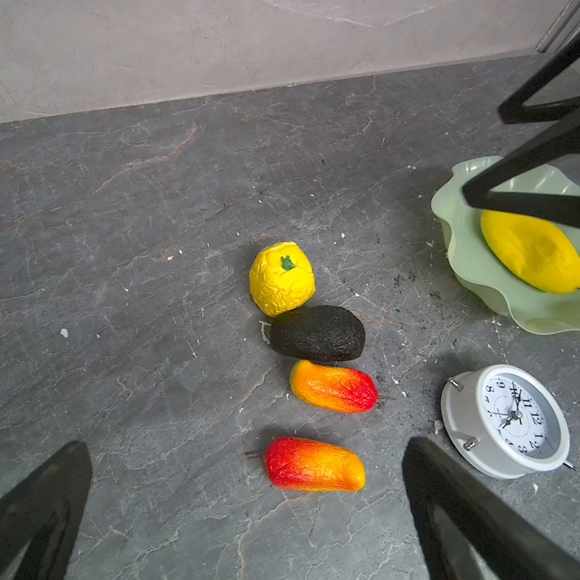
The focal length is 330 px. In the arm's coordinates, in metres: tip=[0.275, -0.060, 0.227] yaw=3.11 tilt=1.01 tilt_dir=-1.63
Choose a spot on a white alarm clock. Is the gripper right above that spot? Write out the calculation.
White alarm clock: pixel (501, 413)
Spot straight below the gripper: (236, 483)
Offset right in the image ≈ 0.231 m
Offset up in the image ≈ 0.045 m
Image right, in the arm's axes = (cos(yaw), sin(yaw)) = (cos(3.11), sin(3.11)) = (-1.000, 0.032)
Image up, in the arm's axes = (-sin(yaw), cos(yaw)) = (-0.032, -1.000)
Move = offset right × image right + offset up × image up = 0.231 × (-1.000, 0.032) + 0.045 × (-0.032, -1.000) = (-0.232, -0.038) m
Goal = tip + move = (0.275, -0.060) + (-0.232, -0.038) = (0.043, -0.098) m
Distance to move = √((-0.232)² + (-0.038)²) = 0.235 m
Lined up (within 0.02 m)? 0.235 ≥ 0.02, so no
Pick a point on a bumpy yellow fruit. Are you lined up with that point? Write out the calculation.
Bumpy yellow fruit: pixel (282, 282)
Spot straight below the gripper: (236, 483)
Offset right in the image ≈ 0.043 m
Offset up in the image ≈ 0.154 m
Image right, in the arm's axes = (cos(yaw), sin(yaw)) = (cos(3.11), sin(3.11)) = (-1.000, 0.032)
Image up, in the arm's axes = (-sin(yaw), cos(yaw)) = (-0.032, -1.000)
Move = offset right × image right + offset up × image up = 0.043 × (-1.000, 0.032) + 0.154 × (-0.032, -1.000) = (-0.048, -0.153) m
Goal = tip + move = (0.275, -0.060) + (-0.048, -0.153) = (0.227, -0.213) m
Distance to move = √((-0.048)² + (-0.153)²) = 0.160 m
Lined up (within 0.02 m)? 0.160 ≥ 0.02, so no
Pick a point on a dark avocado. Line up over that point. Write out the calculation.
Dark avocado: pixel (314, 333)
Spot straight below the gripper: (236, 483)
Offset right in the image ≈ 0.072 m
Offset up in the image ≈ 0.112 m
Image right, in the arm's axes = (cos(yaw), sin(yaw)) = (cos(3.11), sin(3.11)) = (-1.000, 0.032)
Image up, in the arm's axes = (-sin(yaw), cos(yaw)) = (-0.032, -1.000)
Move = offset right × image right + offset up × image up = 0.072 × (-1.000, 0.032) + 0.112 × (-0.032, -1.000) = (-0.076, -0.110) m
Goal = tip + move = (0.275, -0.060) + (-0.076, -0.110) = (0.199, -0.170) m
Distance to move = √((-0.076)² + (-0.110)²) = 0.134 m
Lined up to begin with (within 0.02 m)? 0.134 ≥ 0.02, so no
